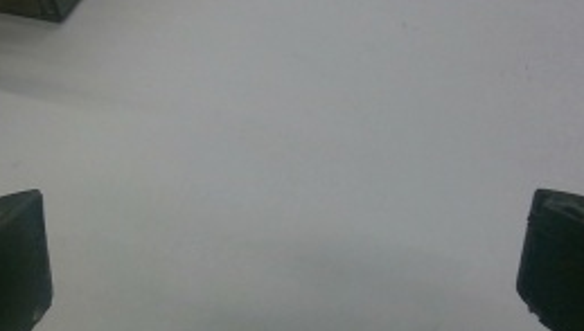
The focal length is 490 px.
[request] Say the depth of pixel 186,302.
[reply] around 15.7 centimetres
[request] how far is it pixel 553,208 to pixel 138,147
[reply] around 15.2 centimetres
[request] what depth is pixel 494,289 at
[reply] around 17.2 centimetres
